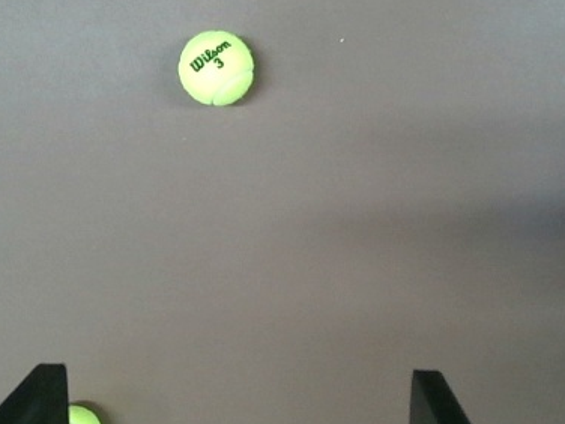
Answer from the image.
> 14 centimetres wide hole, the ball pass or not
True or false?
True
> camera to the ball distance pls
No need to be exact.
51 centimetres
